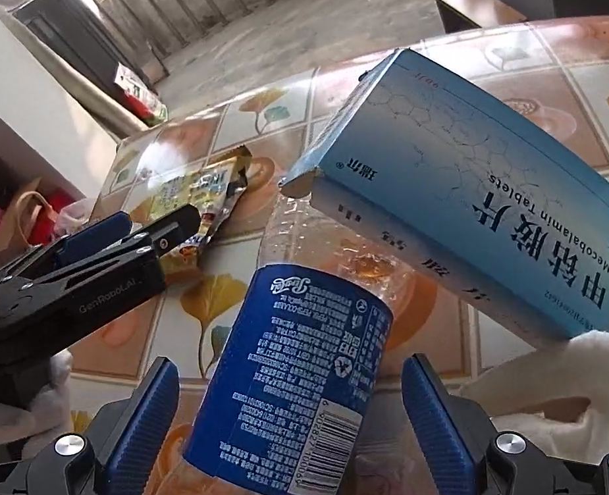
1. Going by depth from the camera, is the plastic bottle @ (282, 411) the nearer one relative to the spot at pixel (156, 312)?
yep
2. Is the spot at pixel (73, 180) nearer to the point the photo was taken from than the spot at pixel (318, 390)?
nope
3. Between the spot at pixel (213, 80) and the spot at pixel (133, 100), which is further from where the shot was taken? Answer in a sentence.
I'd go with the spot at pixel (213, 80).
4. camera to the spot at pixel (126, 72) distance pls
Answer in a sentence.
I'd estimate 57.3 inches.
5. Checking: how far is the spot at pixel (533, 466) from my camera right now? Tell me briefly.
Around 2.4 inches.
6. need distance the spot at pixel (318, 390) to the plastic bottle @ (282, 411)
Tell me briefly.
Around 0.6 inches.
